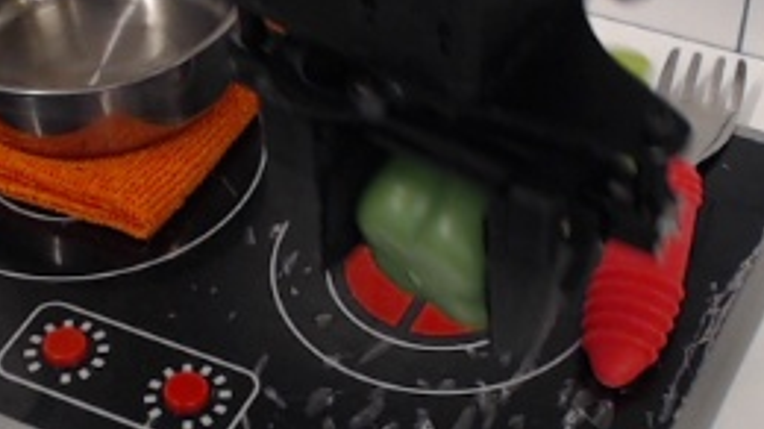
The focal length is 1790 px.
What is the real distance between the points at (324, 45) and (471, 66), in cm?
3.5
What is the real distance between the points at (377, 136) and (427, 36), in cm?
4.2
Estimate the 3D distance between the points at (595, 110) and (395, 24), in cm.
3.9
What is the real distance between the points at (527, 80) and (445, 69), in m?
0.017
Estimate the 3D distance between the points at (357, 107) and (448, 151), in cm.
2.1
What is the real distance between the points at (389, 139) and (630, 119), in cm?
5.5
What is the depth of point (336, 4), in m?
0.347
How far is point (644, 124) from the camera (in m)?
0.320
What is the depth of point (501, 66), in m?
0.327
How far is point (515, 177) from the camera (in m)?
0.341
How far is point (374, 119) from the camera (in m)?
0.355
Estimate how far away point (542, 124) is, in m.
0.321
